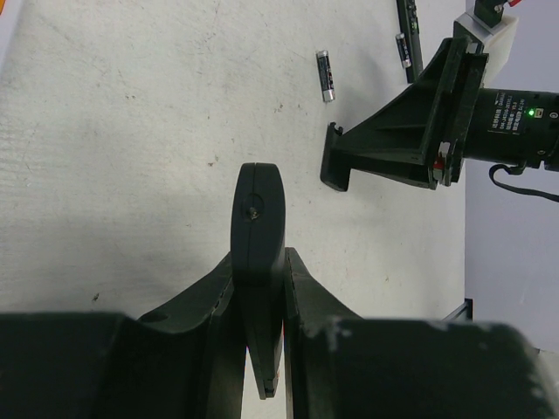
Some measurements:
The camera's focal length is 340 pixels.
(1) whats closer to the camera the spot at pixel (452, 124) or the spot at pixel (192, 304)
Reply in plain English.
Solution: Of the spot at pixel (452, 124) and the spot at pixel (192, 304), the lower depth value goes to the spot at pixel (192, 304).
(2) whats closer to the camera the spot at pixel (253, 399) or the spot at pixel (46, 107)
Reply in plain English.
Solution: Of the spot at pixel (253, 399) and the spot at pixel (46, 107), the lower depth value goes to the spot at pixel (46, 107).
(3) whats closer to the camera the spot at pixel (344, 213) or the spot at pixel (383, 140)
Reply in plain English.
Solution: Of the spot at pixel (344, 213) and the spot at pixel (383, 140), the lower depth value goes to the spot at pixel (383, 140).
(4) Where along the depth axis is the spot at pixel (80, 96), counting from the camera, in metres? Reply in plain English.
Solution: As far as I can tell, the spot at pixel (80, 96) is 0.154 m from the camera.
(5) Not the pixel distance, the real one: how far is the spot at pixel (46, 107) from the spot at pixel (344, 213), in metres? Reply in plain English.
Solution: The spot at pixel (46, 107) and the spot at pixel (344, 213) sit about 0.259 m from each other.
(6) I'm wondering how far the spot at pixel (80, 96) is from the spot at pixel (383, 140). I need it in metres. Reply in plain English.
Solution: Straight-line distance, the spot at pixel (383, 140) to the spot at pixel (80, 96): 0.222 m.
